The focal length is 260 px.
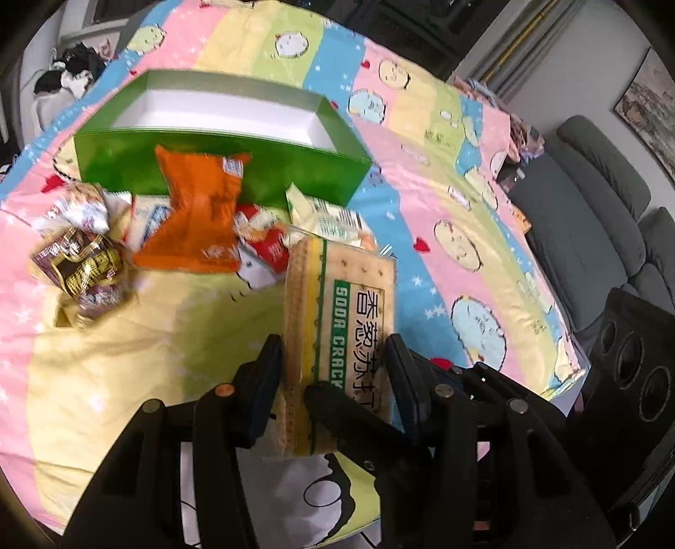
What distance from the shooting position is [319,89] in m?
0.472

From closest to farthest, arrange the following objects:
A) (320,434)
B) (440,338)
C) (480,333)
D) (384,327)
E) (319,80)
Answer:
(320,434)
(384,327)
(440,338)
(480,333)
(319,80)

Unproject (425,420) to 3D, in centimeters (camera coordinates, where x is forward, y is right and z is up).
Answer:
(6.8, 2.7, -4.5)

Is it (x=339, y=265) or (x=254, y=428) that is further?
(x=339, y=265)

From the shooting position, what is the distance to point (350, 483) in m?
0.123

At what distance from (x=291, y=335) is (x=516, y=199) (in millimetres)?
940

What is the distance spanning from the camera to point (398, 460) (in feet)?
0.208

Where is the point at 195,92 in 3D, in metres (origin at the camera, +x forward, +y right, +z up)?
(0.245, -0.195, 0.250)

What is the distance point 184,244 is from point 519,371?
1.242ft

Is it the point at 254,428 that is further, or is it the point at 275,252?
the point at 275,252

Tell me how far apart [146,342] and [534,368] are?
0.446 meters

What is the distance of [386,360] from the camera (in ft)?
0.363

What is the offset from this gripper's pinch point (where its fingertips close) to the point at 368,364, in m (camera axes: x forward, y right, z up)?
(-0.015, 0.014, -0.006)

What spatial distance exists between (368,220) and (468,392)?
22.0 cm

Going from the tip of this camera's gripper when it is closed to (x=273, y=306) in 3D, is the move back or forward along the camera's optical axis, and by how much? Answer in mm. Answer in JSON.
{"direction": "forward", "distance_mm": 48}

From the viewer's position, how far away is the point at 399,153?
475 millimetres

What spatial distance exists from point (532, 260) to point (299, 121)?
688 millimetres

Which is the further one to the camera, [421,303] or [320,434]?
[421,303]

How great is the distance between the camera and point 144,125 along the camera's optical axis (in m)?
0.218

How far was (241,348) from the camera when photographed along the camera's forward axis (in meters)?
0.149

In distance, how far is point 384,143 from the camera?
1.561 feet

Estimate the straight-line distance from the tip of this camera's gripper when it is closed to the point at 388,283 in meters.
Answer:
0.040

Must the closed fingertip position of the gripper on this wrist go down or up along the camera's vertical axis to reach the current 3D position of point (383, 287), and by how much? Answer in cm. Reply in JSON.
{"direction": "up", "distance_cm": 2.9}

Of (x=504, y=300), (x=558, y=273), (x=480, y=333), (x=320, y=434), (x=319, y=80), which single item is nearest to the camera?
(x=320, y=434)

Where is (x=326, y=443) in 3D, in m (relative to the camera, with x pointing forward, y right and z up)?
(0.100, -0.005, -0.076)

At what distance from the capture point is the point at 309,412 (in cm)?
9.6

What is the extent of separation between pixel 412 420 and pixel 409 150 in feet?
1.886
